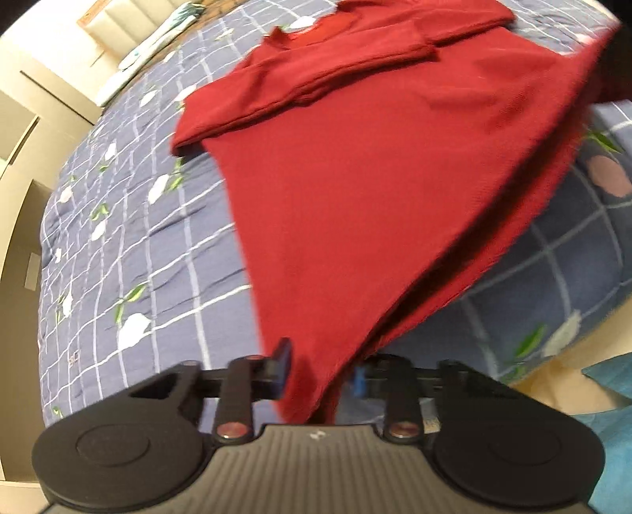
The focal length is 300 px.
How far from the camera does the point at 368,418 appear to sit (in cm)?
18.7

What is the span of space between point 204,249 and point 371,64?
0.265m

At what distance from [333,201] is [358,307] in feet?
0.295

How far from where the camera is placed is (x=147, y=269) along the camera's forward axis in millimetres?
319

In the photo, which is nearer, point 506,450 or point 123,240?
point 506,450

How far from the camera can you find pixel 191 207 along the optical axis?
0.315 m

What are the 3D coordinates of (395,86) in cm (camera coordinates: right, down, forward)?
(7.6, -18.6, 23.9)

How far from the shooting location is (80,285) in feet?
1.343

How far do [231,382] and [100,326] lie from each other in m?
0.382

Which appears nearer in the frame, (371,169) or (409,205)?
(409,205)

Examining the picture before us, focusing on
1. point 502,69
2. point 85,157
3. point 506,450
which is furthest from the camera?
point 85,157

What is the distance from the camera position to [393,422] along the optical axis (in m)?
0.062

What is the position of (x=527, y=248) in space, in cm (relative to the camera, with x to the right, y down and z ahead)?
(14.4, -1.8, 16.4)

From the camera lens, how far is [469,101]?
199mm

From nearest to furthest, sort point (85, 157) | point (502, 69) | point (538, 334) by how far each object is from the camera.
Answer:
point (538, 334) < point (502, 69) < point (85, 157)

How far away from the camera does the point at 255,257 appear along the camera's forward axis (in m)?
0.233

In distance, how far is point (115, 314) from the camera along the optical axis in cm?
32.2

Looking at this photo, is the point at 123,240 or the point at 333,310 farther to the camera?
the point at 123,240

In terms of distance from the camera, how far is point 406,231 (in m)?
0.187

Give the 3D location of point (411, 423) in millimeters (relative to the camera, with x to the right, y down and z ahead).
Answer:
(23, 36, 62)

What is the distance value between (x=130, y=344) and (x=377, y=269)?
298 mm

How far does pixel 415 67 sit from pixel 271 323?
288 millimetres

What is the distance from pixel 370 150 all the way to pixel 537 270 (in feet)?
0.527
